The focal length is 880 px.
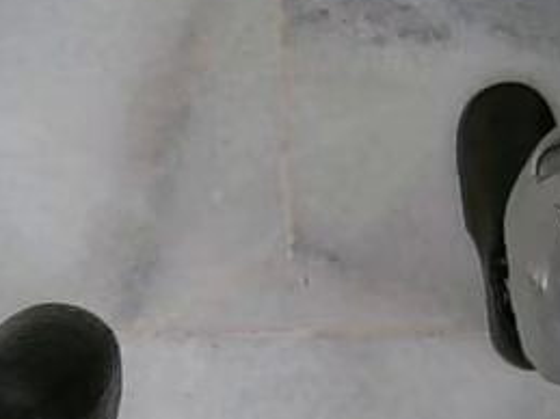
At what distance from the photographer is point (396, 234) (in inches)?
23.87

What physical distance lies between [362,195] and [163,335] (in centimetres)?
17.6

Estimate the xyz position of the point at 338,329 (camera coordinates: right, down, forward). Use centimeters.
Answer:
(4.2, 8.5, 61.7)

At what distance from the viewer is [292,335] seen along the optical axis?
0.62 m

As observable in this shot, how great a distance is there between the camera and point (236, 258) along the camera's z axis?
625 mm

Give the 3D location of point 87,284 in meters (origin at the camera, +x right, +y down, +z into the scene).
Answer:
(-0.137, 0.055, 0.643)

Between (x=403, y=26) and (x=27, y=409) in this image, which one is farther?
(x=403, y=26)

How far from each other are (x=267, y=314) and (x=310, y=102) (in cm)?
15.0

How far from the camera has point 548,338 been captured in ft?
1.04

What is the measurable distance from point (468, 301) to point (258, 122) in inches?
7.49

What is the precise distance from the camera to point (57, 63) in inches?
25.05

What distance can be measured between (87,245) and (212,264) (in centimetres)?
9.2

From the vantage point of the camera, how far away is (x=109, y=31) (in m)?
0.63

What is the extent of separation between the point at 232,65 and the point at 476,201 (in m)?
0.19

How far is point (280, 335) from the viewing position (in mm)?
624

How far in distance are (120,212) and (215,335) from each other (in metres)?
0.11

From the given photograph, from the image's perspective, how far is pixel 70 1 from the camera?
2.072 ft

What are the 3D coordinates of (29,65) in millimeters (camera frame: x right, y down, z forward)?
(-172, -98, 639)

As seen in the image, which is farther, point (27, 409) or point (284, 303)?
point (284, 303)

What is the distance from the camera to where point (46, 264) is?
64.7 centimetres
